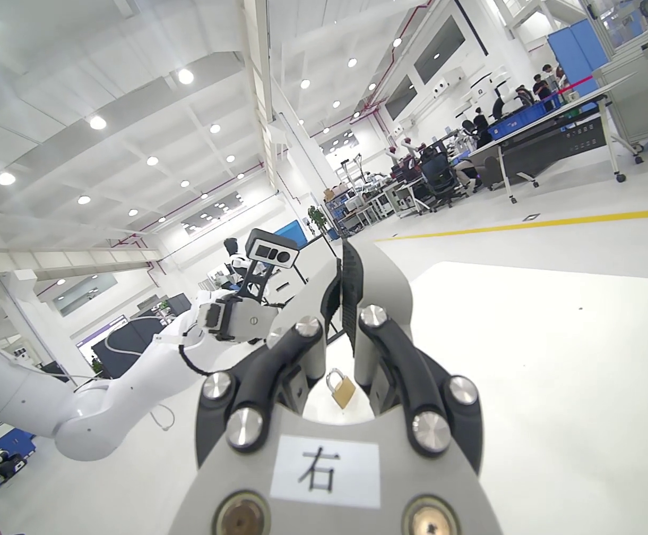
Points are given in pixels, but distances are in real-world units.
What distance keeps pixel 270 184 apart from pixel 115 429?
22.377 feet

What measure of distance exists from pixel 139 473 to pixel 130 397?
9.416ft

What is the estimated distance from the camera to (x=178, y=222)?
6399mm

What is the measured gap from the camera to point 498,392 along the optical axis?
1.012 feet

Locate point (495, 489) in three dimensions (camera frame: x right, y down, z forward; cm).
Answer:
(15.9, 20.7, 22.5)

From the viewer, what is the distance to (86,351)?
512.3 cm

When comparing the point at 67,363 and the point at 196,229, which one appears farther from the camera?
the point at 196,229

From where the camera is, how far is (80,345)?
16.942 feet

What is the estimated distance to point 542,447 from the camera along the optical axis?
0.750 ft

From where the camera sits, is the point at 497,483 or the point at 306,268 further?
the point at 306,268

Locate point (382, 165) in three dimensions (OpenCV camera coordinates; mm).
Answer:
(1572, -2763, 6562)

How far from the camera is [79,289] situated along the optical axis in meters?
5.306

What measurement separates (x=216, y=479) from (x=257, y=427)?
0.014m

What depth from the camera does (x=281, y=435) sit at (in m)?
0.068

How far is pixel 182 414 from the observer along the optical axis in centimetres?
326.7

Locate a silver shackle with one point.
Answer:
(328, 378)

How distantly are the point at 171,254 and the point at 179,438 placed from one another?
5.096 metres

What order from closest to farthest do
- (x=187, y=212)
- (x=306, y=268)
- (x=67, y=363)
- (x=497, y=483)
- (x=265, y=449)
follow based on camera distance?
(x=265, y=449) → (x=497, y=483) → (x=306, y=268) → (x=67, y=363) → (x=187, y=212)
